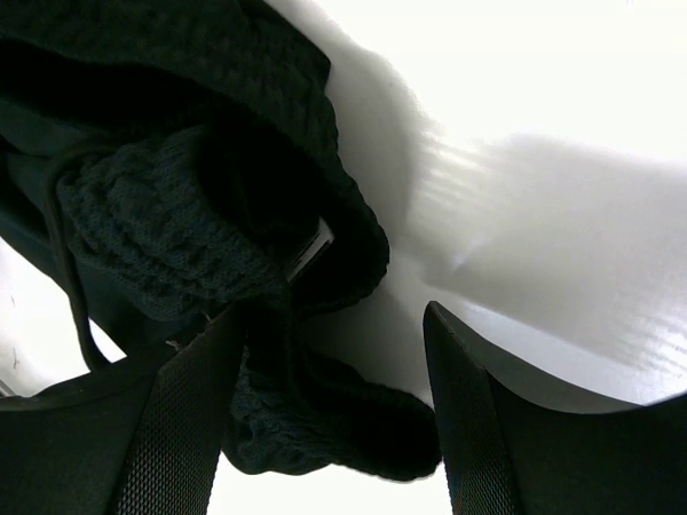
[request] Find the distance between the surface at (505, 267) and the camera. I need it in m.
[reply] roughly 0.143 metres
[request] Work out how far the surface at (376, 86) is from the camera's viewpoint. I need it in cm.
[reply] roughly 14.5 centimetres
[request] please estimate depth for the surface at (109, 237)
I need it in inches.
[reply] roughly 5.1 inches
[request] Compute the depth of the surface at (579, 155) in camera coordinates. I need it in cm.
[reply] roughly 12.0 centimetres
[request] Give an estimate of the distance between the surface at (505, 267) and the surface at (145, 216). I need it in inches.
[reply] roughly 4.3 inches
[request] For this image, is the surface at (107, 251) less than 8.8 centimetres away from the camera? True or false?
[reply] false
